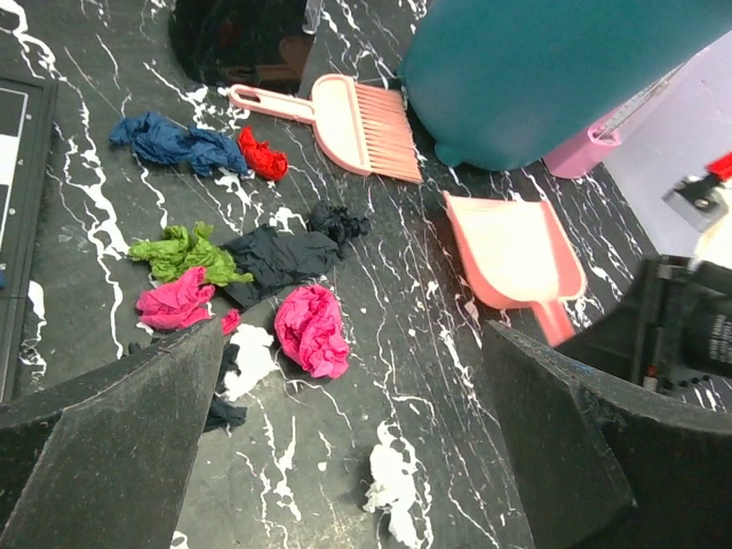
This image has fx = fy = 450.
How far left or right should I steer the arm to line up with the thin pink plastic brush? Right 3 millimetres
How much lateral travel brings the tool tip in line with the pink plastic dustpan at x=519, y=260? Right 177 millimetres
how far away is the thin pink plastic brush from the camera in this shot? 450 millimetres
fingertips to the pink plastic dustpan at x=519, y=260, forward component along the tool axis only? 245 millimetres
